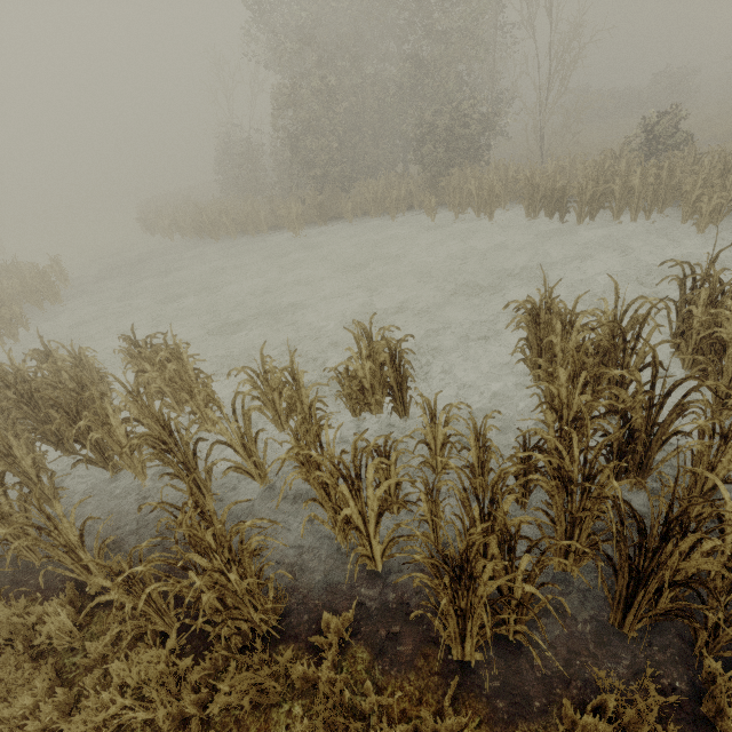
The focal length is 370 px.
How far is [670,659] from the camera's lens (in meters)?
3.14

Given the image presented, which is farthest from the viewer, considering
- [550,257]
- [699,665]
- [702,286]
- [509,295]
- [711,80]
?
[711,80]

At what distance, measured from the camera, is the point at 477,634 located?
9.25ft

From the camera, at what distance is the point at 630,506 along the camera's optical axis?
2670mm

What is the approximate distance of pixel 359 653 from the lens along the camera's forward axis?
3.54 meters

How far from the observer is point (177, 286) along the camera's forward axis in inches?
618

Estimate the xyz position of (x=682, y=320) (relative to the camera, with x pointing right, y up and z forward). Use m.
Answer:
(5.29, 0.76, 6.12)

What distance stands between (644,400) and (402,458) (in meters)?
3.16

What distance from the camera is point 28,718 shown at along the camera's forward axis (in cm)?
347

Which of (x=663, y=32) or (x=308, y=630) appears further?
(x=663, y=32)

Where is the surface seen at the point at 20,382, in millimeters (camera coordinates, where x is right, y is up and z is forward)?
(-5927, -284, 6270)

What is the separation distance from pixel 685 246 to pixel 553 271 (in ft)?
11.6

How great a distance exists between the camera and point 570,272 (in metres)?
9.98

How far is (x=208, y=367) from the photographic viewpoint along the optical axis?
9.27 m

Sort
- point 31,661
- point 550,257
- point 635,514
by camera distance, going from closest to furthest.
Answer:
point 635,514
point 31,661
point 550,257

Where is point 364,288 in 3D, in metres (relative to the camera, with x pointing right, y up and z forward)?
(-0.06, 2.49, 11.81)

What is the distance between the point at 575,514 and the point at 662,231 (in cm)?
1198

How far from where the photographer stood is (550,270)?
10.3m

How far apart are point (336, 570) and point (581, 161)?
1724cm

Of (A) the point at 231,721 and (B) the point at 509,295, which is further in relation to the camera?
(B) the point at 509,295

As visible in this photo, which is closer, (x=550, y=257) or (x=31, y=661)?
(x=31, y=661)

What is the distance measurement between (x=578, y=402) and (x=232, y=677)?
14.9 feet
